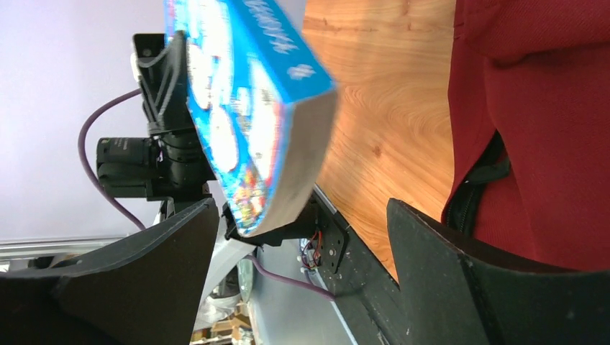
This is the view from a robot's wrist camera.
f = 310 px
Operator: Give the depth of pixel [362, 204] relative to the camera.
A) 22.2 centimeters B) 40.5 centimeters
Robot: B) 40.5 centimeters
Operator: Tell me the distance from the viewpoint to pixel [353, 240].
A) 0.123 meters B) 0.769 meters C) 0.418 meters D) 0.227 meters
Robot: C) 0.418 meters
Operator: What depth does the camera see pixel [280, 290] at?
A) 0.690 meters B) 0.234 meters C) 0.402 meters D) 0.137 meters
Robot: A) 0.690 meters
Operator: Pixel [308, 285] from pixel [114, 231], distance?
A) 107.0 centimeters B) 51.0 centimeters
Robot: B) 51.0 centimeters
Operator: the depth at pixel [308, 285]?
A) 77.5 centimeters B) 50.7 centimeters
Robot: B) 50.7 centimeters
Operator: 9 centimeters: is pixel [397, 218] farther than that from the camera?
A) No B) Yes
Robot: B) Yes
